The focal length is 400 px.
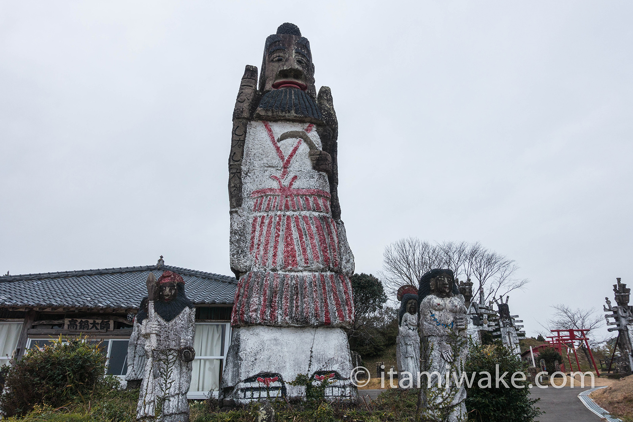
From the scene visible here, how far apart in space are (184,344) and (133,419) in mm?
941

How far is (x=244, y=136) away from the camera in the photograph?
19.8 ft

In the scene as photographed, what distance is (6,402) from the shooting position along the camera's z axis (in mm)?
5121

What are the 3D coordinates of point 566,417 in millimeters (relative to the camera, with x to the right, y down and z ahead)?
(4263, 3516, 6746)

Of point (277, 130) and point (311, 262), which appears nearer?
point (311, 262)

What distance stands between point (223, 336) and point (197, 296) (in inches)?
47.4

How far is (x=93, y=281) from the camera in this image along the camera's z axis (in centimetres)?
1155

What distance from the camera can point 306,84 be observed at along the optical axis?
6949 mm

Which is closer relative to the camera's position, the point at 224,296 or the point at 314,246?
the point at 314,246

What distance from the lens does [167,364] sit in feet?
13.3

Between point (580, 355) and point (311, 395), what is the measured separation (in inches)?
1110

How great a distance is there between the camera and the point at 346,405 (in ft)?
14.1

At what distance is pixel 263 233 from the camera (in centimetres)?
522

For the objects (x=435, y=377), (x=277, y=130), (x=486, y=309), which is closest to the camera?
(x=435, y=377)

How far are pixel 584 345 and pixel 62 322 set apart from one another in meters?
22.0

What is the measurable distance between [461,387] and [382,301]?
1730 cm

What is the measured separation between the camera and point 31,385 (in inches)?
201

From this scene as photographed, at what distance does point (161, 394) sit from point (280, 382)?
48.6 inches

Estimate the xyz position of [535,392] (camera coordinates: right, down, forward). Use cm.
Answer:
(523, 434, 947)

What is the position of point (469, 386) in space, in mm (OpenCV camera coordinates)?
(1663, 1911, 4320)

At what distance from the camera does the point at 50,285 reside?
1048 centimetres

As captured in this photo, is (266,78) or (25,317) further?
(25,317)

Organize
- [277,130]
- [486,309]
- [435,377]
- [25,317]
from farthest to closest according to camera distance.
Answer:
[486,309], [25,317], [277,130], [435,377]
